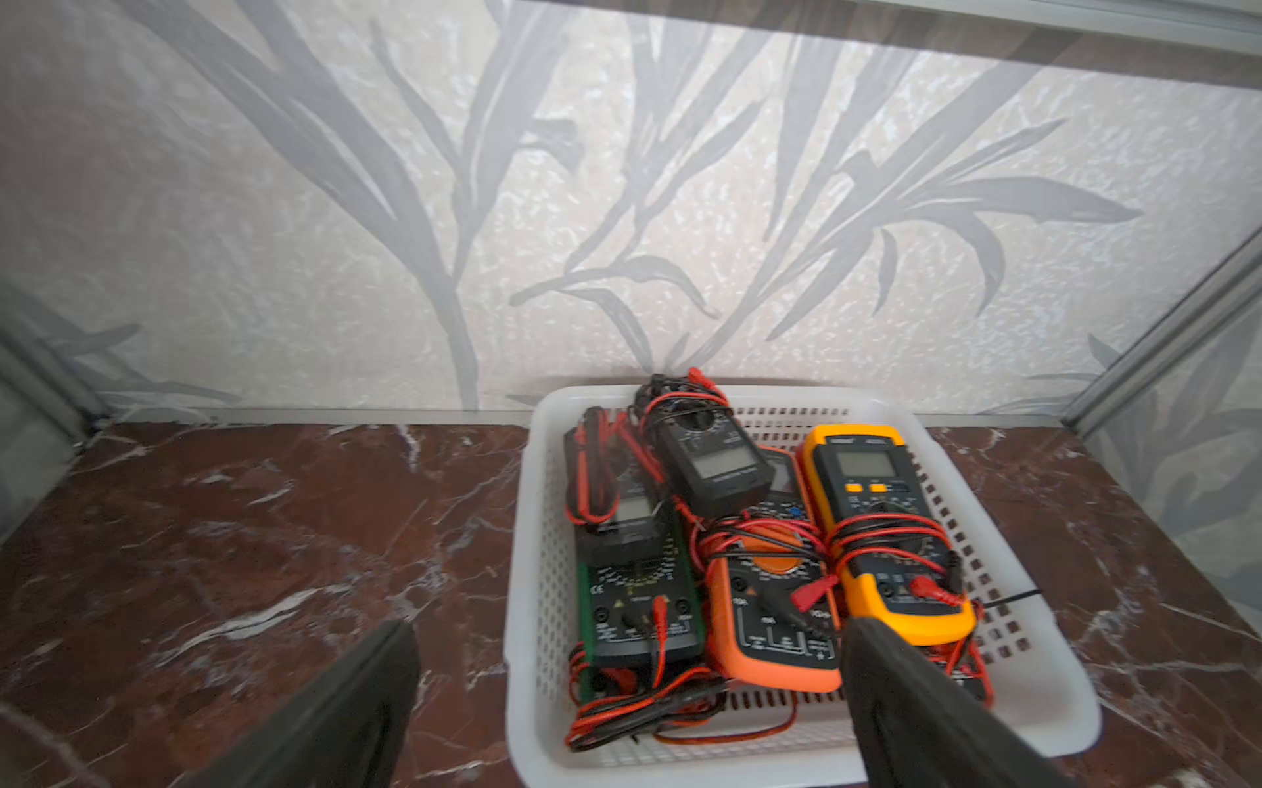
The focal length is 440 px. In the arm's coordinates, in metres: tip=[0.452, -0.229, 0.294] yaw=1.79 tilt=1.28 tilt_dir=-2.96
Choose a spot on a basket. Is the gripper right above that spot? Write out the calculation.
Basket: at (1045, 696)
Going straight down, the gripper lands: below the picture
Error right in the picture ~ 0.279 m
Error up in the picture ~ 0.040 m
Picture right, in the arm's axes = (cos(yaw), sin(yaw)) = (cos(1.79), sin(1.79)) = (-0.217, 0.976)
Picture up, in the arm's axes = (-sin(yaw), cos(yaw)) = (-0.976, -0.217)
Move = error right * picture right + error up * picture up = 0.279 * (-0.217, 0.976) + 0.040 * (-0.976, -0.217) = (-0.100, 0.264) m
Target = tip + move = (0.452, -0.229) + (-0.100, 0.264) = (0.352, 0.035) m
Distance to move = sqrt((-0.100)**2 + 0.264**2) = 0.282 m
Lined up (within 0.02 m)? 0.282 >= 0.02, so no
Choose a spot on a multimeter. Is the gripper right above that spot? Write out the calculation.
Multimeter: at (856, 461)
Going straight down, the gripper lands: below the picture
Error right in the picture ~ 0.186 m
Error up in the picture ~ 0.170 m
Picture right, in the arm's axes = (cos(yaw), sin(yaw)) = (cos(1.79), sin(1.79)) = (-0.217, 0.976)
Picture up, in the arm's axes = (-sin(yaw), cos(yaw)) = (-0.976, -0.217)
Move = error right * picture right + error up * picture up = 0.186 * (-0.217, 0.976) + 0.170 * (-0.976, -0.217) = (-0.206, 0.145) m
Target = tip + move = (0.452, -0.229) + (-0.206, 0.145) = (0.246, -0.084) m
Distance to move = sqrt((-0.206)**2 + 0.145**2) = 0.252 m
Lined up (within 0.02 m)? 0.252 >= 0.02, so no
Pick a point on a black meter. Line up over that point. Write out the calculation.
Black meter: at (716, 469)
Going straight down, the gripper lands: below the picture
Error right in the picture ~ 0.077 m
Error up in the picture ~ 0.151 m
Picture right, in the arm's axes = (cos(yaw), sin(yaw)) = (cos(1.79), sin(1.79)) = (-0.217, 0.976)
Picture up, in the arm's axes = (-sin(yaw), cos(yaw)) = (-0.976, -0.217)
Move = error right * picture right + error up * picture up = 0.077 * (-0.217, 0.976) + 0.151 * (-0.976, -0.217) = (-0.164, 0.042) m
Target = tip + move = (0.452, -0.229) + (-0.164, 0.042) = (0.288, -0.187) m
Distance to move = sqrt((-0.164)**2 + 0.042**2) = 0.169 m
Lined up before moving (within 0.02 m)? 0.169 >= 0.02, so no
